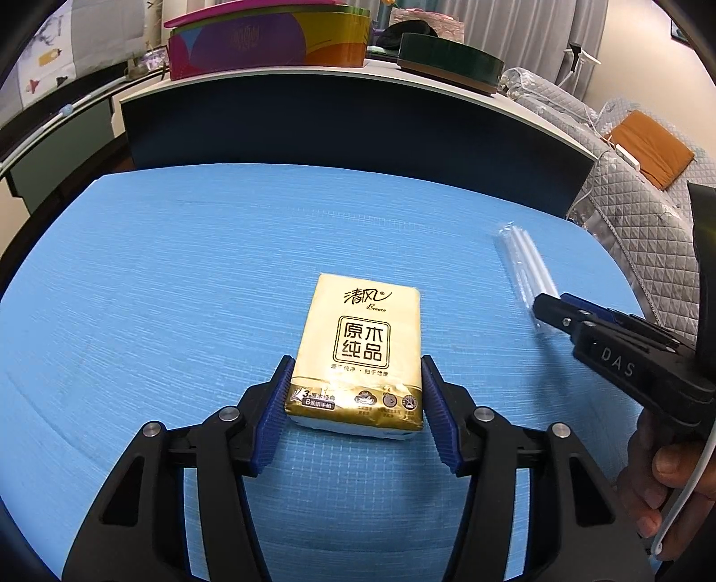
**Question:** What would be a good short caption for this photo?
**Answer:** Gold tissue pack on a blue surface

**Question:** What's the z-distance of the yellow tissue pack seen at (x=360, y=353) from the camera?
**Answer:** 108 millimeters

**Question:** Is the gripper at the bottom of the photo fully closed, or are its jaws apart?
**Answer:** Its jaws are apart.

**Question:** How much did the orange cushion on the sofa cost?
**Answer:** Can't tell from the photo.

